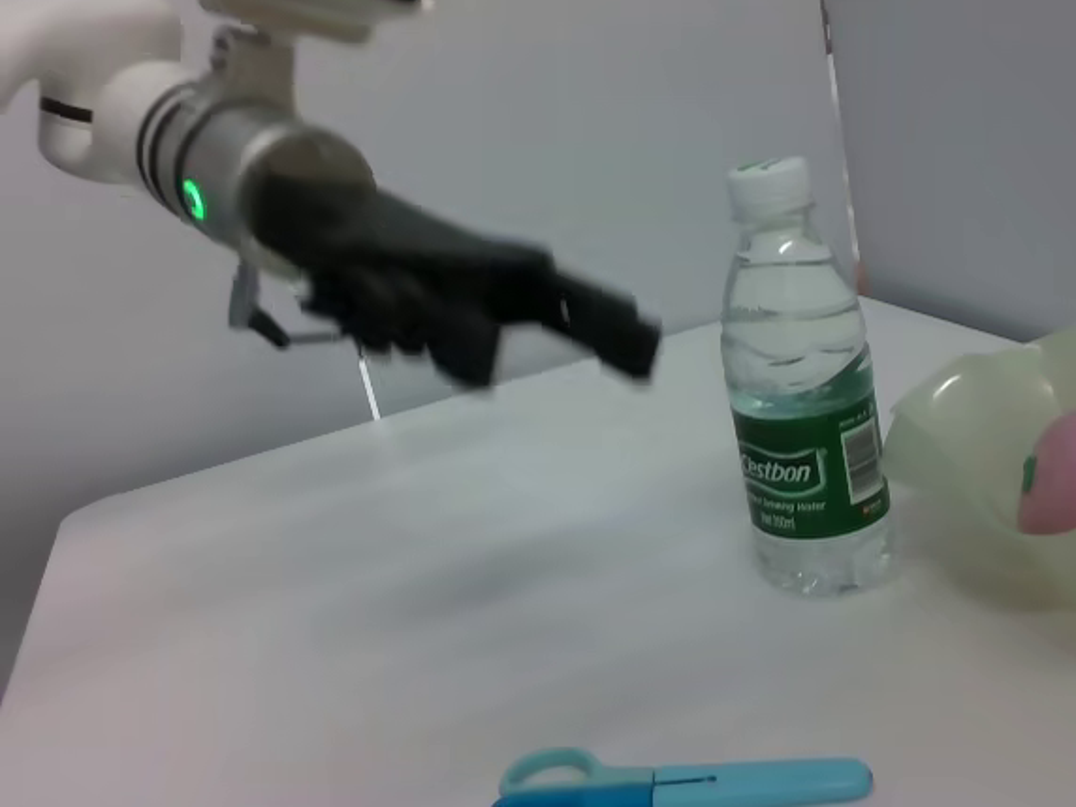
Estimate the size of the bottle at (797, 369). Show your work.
True size ≈ 17.8 cm
Edge pixels: (763, 163), (835, 594)
Size in the image = sqrt((835 - 763)^2 + (594 - 163)^2) = 437 px
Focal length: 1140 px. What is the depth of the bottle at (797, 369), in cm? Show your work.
Distance = focal length * true size / size in the image = 1140 * 17.8 / 437 = 46.4 cm
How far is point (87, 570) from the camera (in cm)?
66.8
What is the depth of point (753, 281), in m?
0.452
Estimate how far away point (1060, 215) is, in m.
0.679
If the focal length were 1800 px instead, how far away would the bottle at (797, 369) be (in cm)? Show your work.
Distance = focal length * true size / size in the image = 1800 * 17.8 / 437 = 73.3 cm
